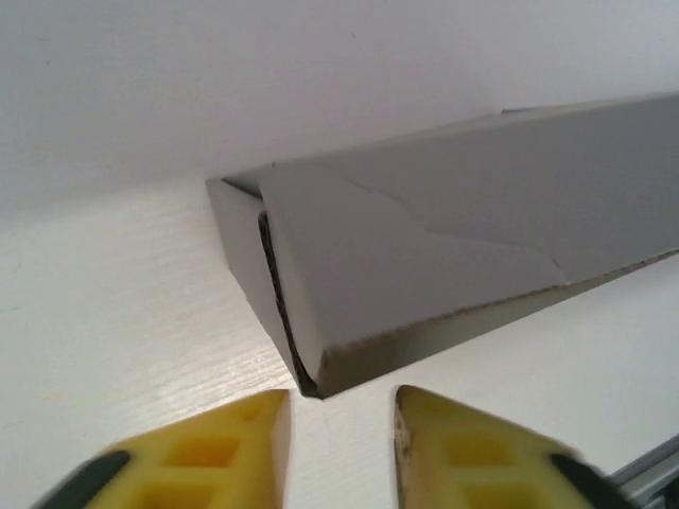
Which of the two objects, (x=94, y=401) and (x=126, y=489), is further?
(x=94, y=401)

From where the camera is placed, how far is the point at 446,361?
0.231 metres

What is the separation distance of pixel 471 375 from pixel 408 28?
0.187m

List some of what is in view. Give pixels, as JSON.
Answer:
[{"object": "paper box", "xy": [446, 255]}]

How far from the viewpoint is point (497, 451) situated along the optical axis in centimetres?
6.8

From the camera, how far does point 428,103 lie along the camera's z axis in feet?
0.658

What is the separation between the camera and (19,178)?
14.7 centimetres

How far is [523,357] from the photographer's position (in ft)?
0.827

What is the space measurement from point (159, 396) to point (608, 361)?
0.283 metres

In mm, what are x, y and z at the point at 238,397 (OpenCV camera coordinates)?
(-45, 66, 191)

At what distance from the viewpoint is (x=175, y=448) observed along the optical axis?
0.218ft

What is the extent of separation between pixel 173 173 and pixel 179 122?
0.020 metres

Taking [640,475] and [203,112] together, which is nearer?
[203,112]

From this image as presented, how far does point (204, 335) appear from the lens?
18.0cm

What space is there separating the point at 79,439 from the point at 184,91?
0.483 ft

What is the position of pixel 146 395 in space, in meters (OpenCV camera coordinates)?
(-0.080, 0.060, 0.176)

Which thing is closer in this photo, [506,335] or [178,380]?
[178,380]

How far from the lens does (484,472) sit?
60 millimetres
